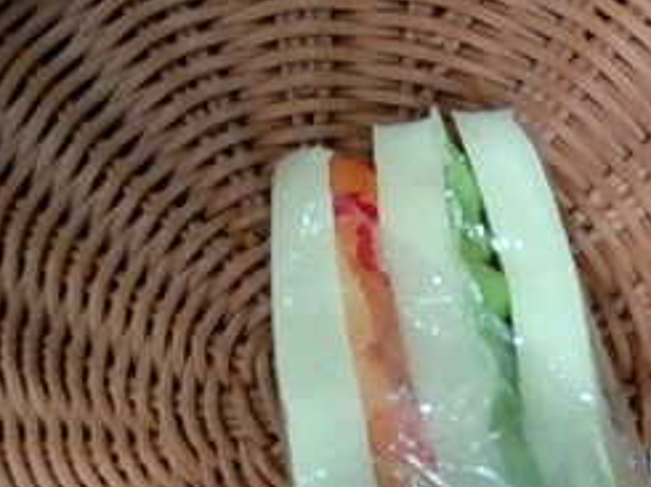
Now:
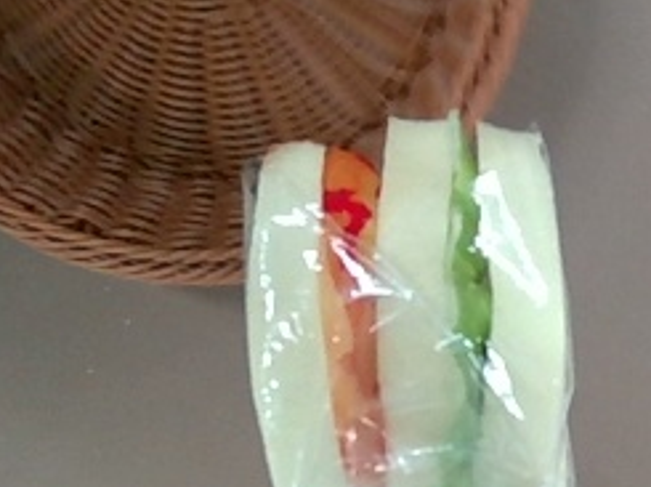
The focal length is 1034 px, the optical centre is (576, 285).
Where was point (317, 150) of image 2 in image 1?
moved
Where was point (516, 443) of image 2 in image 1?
moved
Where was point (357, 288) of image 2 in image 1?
moved
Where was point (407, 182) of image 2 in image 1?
moved
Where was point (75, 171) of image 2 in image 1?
out of view
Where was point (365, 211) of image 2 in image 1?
moved
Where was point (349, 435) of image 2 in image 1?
moved
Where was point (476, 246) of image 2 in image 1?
moved
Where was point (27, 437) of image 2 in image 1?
out of view
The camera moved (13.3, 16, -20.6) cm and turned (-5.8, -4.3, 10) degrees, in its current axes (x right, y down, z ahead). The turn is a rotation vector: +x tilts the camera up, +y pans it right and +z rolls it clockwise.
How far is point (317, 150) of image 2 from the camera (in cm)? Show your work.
In image 1: it moved, so can't triangulate
Estimated depth: about 14.4 cm
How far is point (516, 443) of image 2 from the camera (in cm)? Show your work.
In image 1: it moved, so can't triangulate
Estimated depth: about 13.1 cm
